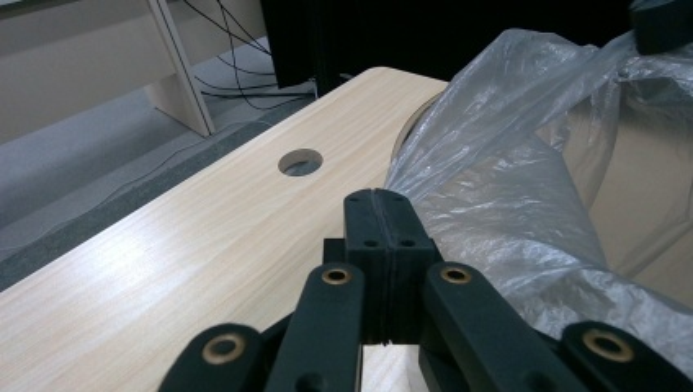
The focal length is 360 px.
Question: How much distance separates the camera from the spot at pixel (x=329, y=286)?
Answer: around 7 cm

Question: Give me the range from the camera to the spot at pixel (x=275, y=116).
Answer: around 175 cm

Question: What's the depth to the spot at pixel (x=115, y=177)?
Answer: around 151 cm

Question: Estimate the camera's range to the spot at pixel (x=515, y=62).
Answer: around 17 cm

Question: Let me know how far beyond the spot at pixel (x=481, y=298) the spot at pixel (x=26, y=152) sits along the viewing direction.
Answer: around 165 cm

